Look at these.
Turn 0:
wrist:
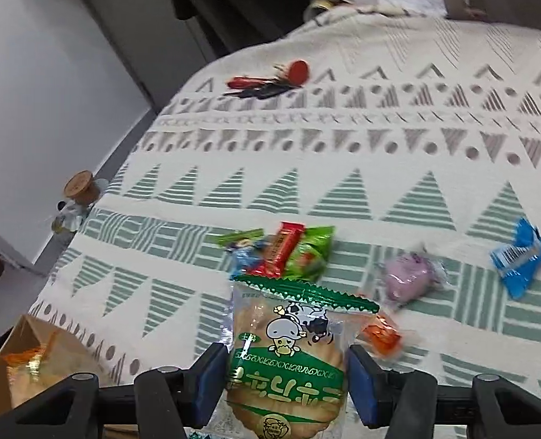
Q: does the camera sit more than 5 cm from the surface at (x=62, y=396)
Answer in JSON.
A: {"value": true}
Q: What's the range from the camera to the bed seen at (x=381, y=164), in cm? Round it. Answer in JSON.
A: {"value_cm": 42}
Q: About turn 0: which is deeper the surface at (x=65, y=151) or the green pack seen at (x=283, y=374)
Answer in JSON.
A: {"value": "surface at (x=65, y=151)"}
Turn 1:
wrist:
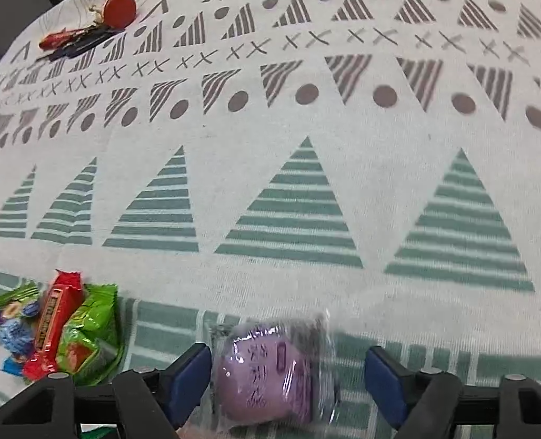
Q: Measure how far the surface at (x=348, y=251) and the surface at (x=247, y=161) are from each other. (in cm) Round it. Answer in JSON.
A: {"value_cm": 8}
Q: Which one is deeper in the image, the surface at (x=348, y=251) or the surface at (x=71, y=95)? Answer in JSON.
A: {"value": "surface at (x=71, y=95)"}
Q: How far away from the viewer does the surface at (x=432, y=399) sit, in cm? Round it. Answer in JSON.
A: {"value_cm": 8}
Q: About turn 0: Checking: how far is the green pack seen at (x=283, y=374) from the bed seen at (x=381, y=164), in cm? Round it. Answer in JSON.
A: {"value_cm": 35}
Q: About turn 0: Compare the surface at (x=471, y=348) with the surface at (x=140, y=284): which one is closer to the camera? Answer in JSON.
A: {"value": "surface at (x=471, y=348)"}
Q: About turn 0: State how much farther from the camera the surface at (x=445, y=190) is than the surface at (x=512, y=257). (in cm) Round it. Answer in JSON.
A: {"value_cm": 9}
